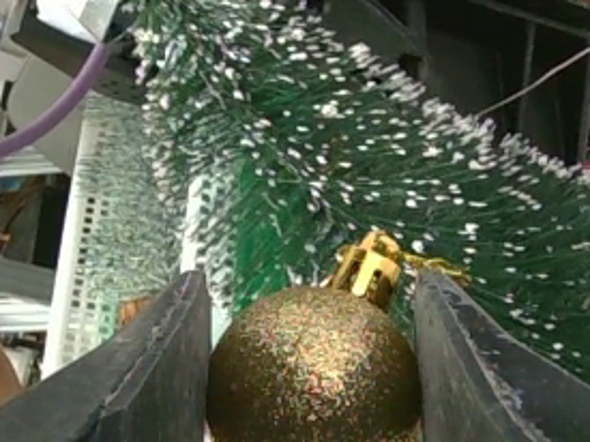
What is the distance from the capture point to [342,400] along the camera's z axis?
128 mm

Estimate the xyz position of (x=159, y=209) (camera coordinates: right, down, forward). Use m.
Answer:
(-0.105, -0.010, 0.658)

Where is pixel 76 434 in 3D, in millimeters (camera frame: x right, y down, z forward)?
(-20, 19, 78)

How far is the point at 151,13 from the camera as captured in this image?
7.53 inches

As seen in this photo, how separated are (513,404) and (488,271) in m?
0.097

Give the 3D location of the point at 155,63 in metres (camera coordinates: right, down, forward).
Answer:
(-0.032, -0.036, 0.192)

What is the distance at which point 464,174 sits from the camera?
0.183 m

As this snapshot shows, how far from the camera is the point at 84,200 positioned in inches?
29.99

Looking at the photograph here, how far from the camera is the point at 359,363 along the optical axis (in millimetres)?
131

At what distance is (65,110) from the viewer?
346 mm

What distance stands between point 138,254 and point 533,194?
0.501 m

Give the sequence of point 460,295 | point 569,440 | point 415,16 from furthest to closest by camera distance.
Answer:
point 415,16 → point 460,295 → point 569,440

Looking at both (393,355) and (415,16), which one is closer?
(393,355)

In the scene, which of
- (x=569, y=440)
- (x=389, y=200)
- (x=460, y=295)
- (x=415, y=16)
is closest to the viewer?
(x=569, y=440)

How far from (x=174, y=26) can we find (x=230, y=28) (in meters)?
0.013

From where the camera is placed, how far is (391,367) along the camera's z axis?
133mm

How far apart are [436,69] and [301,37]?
0.067 meters

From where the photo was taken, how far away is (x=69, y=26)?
0.514 m

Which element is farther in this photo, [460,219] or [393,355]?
[460,219]

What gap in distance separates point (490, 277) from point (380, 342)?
0.053 meters

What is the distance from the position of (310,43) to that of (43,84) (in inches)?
85.06

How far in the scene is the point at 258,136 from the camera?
0.594 ft

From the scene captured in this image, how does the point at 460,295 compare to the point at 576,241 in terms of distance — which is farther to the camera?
the point at 576,241
